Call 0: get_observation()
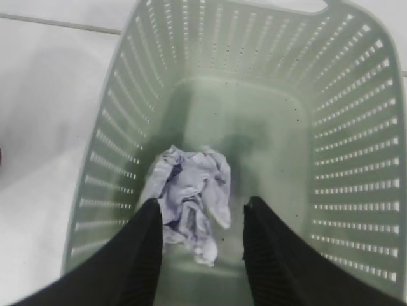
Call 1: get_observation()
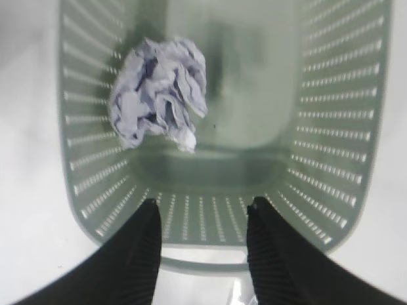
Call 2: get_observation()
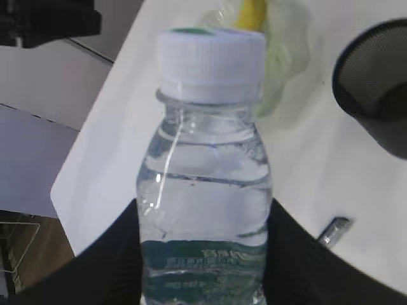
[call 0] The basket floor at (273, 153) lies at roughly 24.2 centimetres from the camera.
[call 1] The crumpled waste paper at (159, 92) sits 21.3 centimetres from the camera.
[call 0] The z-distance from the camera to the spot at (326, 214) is 21.6 centimetres.
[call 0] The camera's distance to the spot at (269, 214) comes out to 10.0 centimetres.
